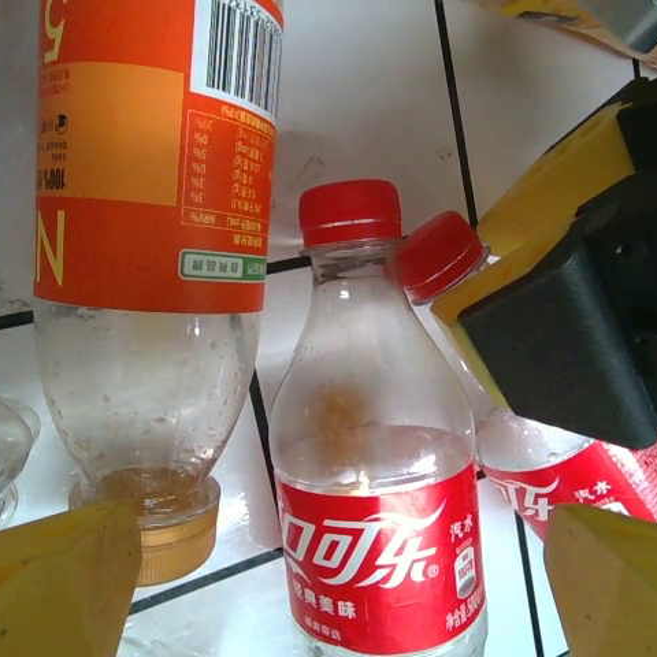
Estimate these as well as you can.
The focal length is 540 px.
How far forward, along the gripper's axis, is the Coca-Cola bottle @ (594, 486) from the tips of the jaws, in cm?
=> approximately 6.7 cm
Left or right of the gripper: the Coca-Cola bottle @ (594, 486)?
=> right
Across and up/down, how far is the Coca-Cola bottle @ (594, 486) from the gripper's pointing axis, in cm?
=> right 8.3 cm, then down 5.1 cm
